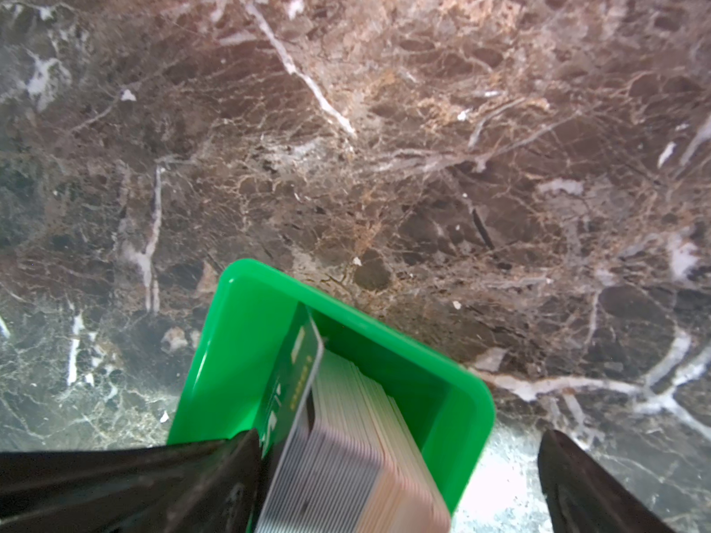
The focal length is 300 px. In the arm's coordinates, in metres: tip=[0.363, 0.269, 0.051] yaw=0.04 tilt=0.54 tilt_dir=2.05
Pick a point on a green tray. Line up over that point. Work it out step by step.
Green tray: pixel (218, 415)
Going straight down, the gripper lands at: (394, 447)
Offset right in the image ~ -0.072 m
Offset up in the image ~ 0.000 m
Image right, in the arm's axes = (cos(yaw), sin(yaw)) = (cos(0.04), sin(0.04)) = (0.999, 0.040)
Image up, in the arm's axes = (-sin(yaw), cos(yaw)) = (-0.040, 0.999)
Move = offset right * image right + offset up * image up = -0.072 * (0.999, 0.040) + 0.000 * (-0.040, 0.999) = (-0.072, -0.003) m
Goal = tip + move = (0.363, 0.269) + (-0.072, -0.003) = (0.291, 0.266) m
Length of the move = sqrt((-0.072)**2 + (-0.003)**2) = 0.072 m
Lined up already (within 0.02 m)? 0.072 >= 0.02, so no
